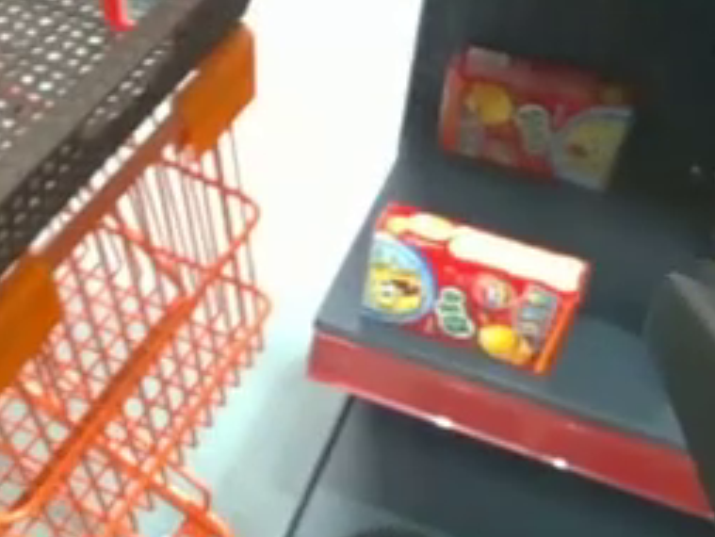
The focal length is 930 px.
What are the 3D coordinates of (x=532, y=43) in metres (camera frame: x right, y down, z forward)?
(0.140, -0.184, 0.817)

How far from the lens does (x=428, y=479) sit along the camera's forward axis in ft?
3.535

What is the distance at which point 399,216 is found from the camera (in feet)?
2.251

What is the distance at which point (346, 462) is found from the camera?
107.8 cm

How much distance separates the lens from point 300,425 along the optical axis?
114.9 cm

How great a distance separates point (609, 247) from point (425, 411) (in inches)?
8.47

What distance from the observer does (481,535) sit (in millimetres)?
1040

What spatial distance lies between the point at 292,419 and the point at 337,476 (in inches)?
4.62

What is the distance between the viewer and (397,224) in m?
0.675

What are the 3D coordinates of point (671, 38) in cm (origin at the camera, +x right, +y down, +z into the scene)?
(23.6, -17.5, 77.6)

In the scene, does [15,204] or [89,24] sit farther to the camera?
[89,24]

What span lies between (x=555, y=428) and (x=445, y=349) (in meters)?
0.099

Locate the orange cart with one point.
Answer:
(77, 484)

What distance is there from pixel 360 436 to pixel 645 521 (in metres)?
0.329

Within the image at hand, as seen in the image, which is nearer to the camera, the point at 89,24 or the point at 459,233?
the point at 89,24

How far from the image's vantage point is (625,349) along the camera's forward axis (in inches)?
29.31

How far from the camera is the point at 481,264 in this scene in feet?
2.169
